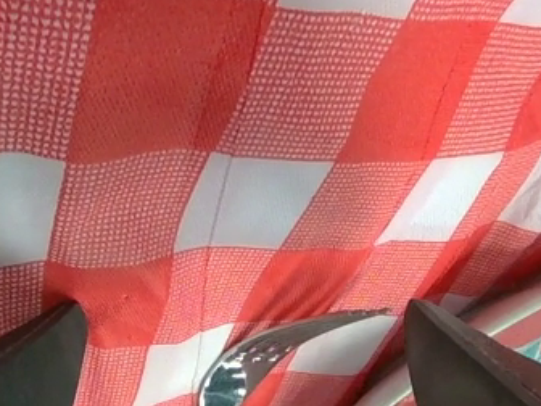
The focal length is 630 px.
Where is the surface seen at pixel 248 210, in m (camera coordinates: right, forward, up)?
(-0.006, 0.144, -0.002)

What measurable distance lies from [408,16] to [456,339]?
0.063 metres

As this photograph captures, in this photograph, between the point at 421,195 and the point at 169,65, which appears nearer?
the point at 169,65

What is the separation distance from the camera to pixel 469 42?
0.140m

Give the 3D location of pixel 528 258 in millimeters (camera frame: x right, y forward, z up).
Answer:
(90, 225, -20)

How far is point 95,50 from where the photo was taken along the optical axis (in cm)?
10.3

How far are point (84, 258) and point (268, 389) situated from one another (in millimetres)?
92

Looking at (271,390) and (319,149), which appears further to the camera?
(271,390)

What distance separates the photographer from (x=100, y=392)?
0.531ft

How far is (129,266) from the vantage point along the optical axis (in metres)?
0.138

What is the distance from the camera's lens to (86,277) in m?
0.134

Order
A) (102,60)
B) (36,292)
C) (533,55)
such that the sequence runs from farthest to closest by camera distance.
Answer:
(533,55) → (36,292) → (102,60)

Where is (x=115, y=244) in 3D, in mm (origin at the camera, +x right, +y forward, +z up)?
(-34, 132, -9)

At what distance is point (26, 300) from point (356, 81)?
0.272 ft

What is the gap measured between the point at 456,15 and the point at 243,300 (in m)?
0.084

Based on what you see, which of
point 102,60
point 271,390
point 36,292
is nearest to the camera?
point 102,60

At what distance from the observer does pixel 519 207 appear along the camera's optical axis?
0.198m

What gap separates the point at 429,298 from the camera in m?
0.211

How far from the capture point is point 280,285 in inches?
6.58

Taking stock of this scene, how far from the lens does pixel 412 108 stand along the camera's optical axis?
14.6 centimetres

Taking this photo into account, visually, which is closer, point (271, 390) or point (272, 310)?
point (272, 310)

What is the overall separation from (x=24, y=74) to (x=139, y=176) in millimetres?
31

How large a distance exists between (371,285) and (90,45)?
116mm
